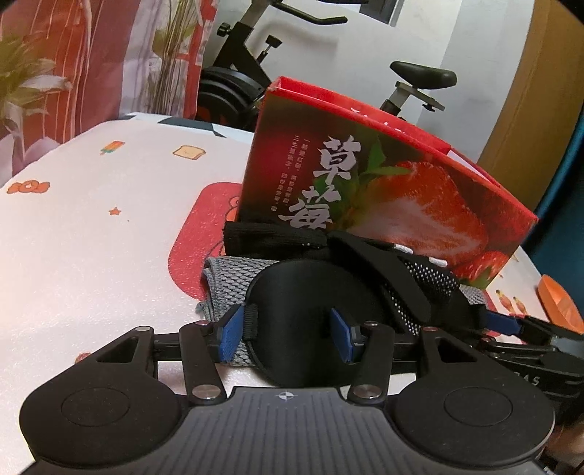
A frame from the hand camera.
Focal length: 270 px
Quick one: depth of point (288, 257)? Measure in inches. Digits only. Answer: 7.5
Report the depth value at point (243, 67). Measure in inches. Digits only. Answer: 29.6
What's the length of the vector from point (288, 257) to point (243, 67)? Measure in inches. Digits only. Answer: 32.6
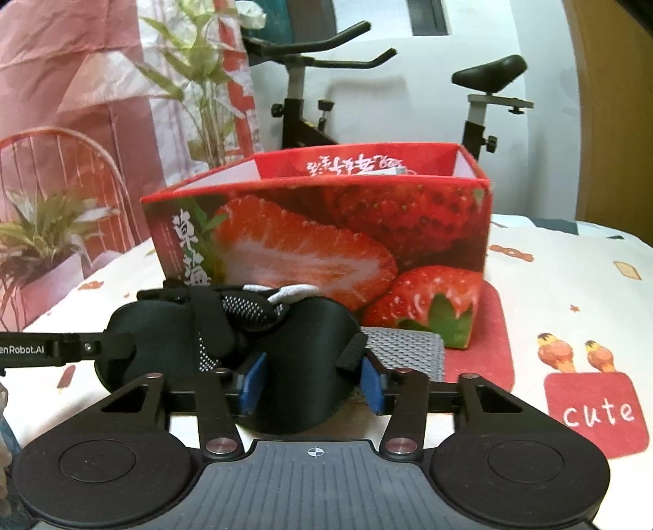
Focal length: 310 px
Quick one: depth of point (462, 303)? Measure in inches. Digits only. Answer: 7.3
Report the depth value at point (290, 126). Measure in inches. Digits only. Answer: 35.8
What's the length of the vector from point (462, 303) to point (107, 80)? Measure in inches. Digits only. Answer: 26.5
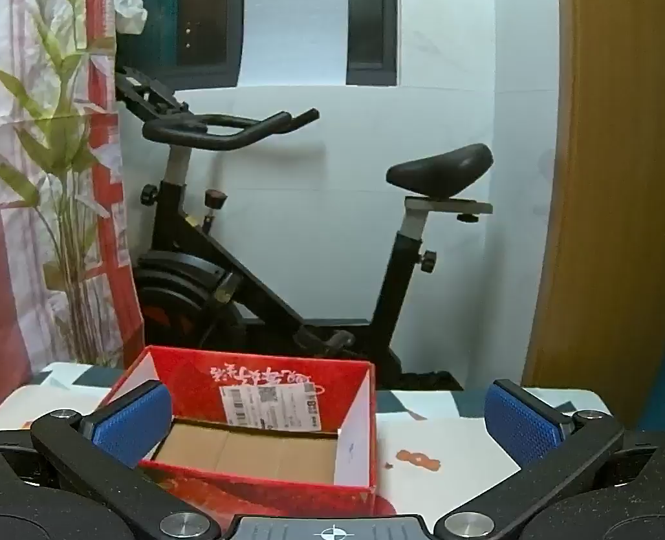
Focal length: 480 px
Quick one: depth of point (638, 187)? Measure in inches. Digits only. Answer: 26.8
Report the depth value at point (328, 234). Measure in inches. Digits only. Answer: 54.3
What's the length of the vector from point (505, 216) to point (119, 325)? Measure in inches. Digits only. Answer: 37.2
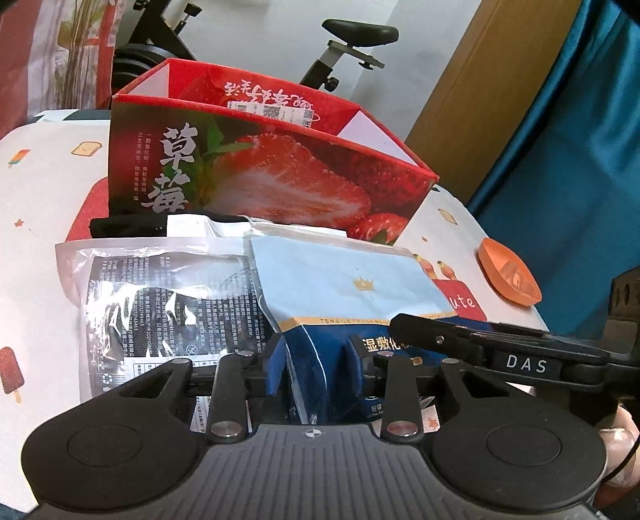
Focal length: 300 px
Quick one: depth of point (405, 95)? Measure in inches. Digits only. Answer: 31.1
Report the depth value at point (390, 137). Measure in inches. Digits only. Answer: 13.6
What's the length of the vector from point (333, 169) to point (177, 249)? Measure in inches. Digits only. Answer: 5.5
